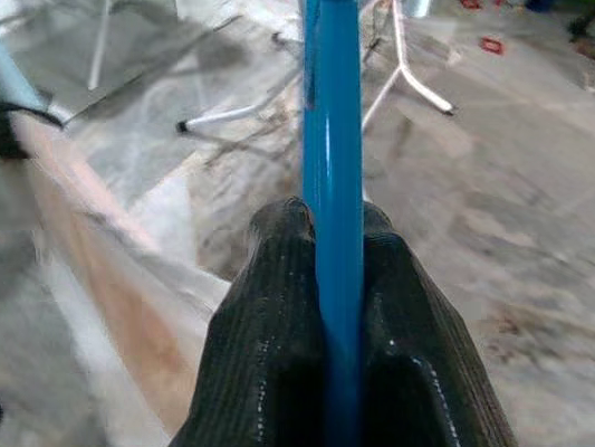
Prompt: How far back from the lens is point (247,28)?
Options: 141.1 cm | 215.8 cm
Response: 141.1 cm

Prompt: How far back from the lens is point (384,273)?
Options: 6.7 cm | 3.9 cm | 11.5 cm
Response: 6.7 cm

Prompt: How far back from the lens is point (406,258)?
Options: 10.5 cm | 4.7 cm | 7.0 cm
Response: 7.0 cm

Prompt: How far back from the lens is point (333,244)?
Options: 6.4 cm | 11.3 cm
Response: 6.4 cm

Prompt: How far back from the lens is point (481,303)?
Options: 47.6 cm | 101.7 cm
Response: 101.7 cm

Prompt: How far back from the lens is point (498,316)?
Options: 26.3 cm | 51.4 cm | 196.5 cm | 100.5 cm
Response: 100.5 cm

